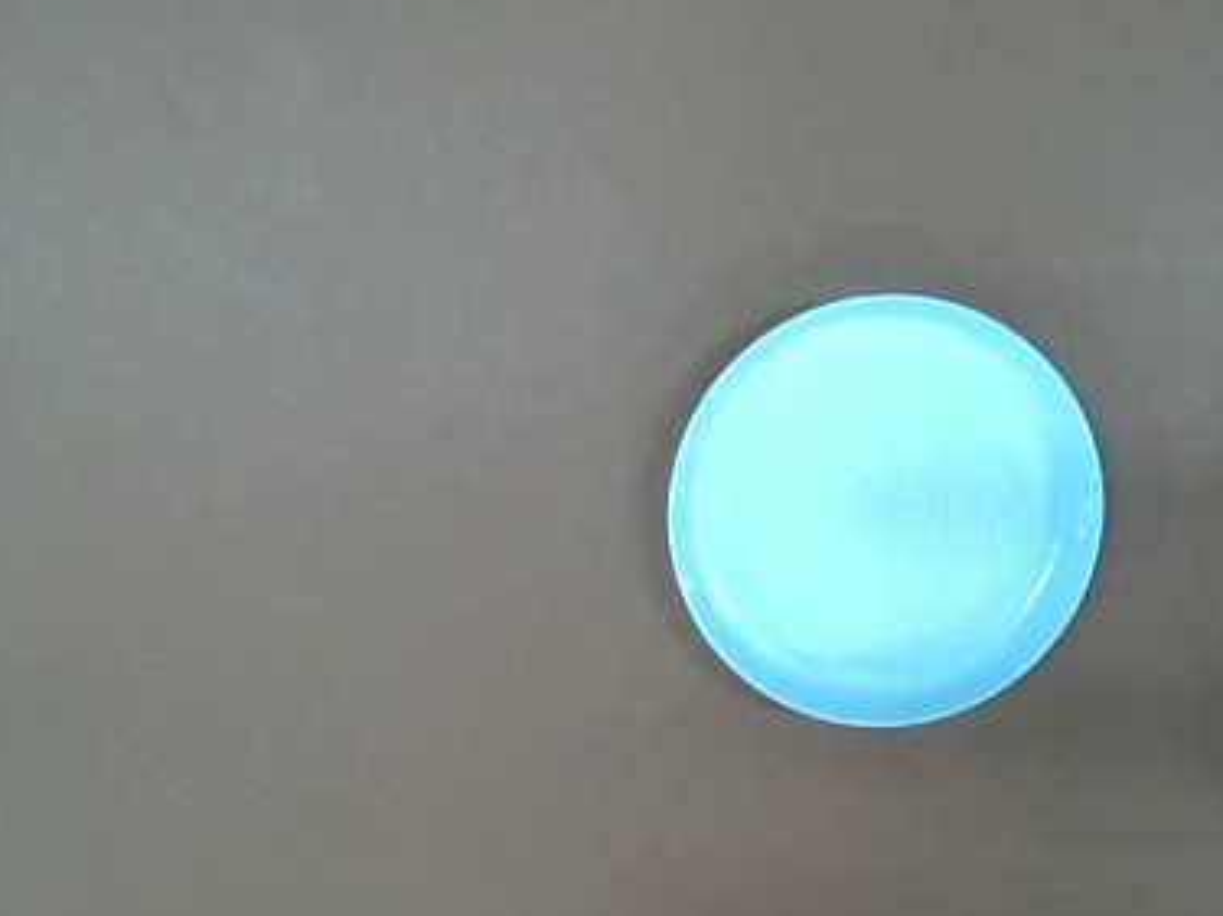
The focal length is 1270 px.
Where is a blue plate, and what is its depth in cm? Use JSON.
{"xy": [891, 477], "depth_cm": 55.3}
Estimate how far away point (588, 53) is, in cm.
52.4
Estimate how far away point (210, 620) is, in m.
0.579
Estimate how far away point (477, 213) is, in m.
0.539
